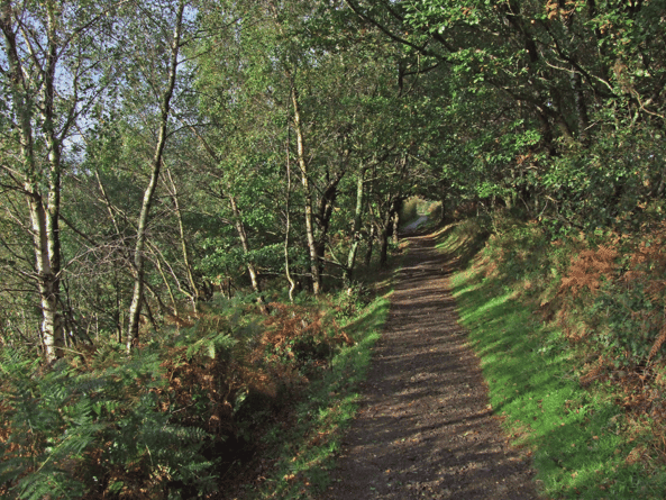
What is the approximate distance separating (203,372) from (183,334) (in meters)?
0.74

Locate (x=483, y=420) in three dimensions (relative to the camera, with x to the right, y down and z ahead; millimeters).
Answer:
(2514, 2851, 7171)

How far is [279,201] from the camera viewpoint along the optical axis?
14.9 m

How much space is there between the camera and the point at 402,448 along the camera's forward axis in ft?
22.1

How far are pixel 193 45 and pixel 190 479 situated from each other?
32.3 feet

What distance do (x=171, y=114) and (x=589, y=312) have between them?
29.5 feet

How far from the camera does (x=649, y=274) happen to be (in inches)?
235

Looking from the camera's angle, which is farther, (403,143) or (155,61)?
(403,143)

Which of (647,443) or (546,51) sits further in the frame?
(546,51)

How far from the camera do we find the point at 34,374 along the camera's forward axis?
6512mm

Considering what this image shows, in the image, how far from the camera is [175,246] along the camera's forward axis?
15.6m

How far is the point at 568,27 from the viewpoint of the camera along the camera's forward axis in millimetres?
9784

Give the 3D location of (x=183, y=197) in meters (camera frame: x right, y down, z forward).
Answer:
(-6.09, -2.15, 17.56)

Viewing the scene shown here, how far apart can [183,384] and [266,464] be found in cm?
187

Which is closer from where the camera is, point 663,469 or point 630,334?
point 663,469

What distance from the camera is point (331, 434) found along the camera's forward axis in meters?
7.33

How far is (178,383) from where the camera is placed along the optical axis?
6.94 meters

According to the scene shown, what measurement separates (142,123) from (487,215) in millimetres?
16901

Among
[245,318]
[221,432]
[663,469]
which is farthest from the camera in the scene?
[245,318]

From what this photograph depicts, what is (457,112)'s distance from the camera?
13.5 metres

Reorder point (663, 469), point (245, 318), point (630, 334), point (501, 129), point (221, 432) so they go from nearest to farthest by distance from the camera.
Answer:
point (663, 469)
point (630, 334)
point (221, 432)
point (245, 318)
point (501, 129)

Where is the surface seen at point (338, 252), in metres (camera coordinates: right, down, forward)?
(0.28, 0.11, 21.62)

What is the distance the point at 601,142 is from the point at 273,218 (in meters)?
10.3
